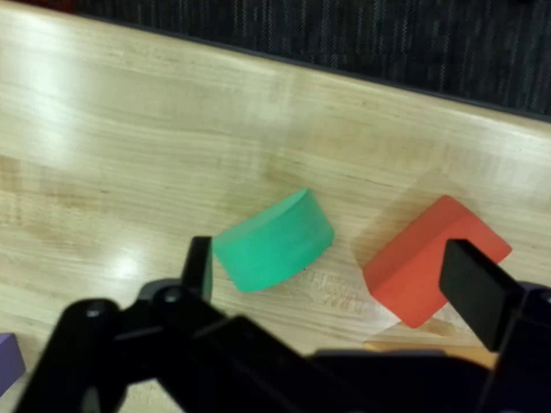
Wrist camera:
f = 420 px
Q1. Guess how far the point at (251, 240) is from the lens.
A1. 25.4 cm.

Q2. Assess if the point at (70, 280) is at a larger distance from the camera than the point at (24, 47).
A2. Yes.

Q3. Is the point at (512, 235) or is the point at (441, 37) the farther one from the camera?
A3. The point at (441, 37).

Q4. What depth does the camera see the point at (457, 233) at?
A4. 24.8 cm.

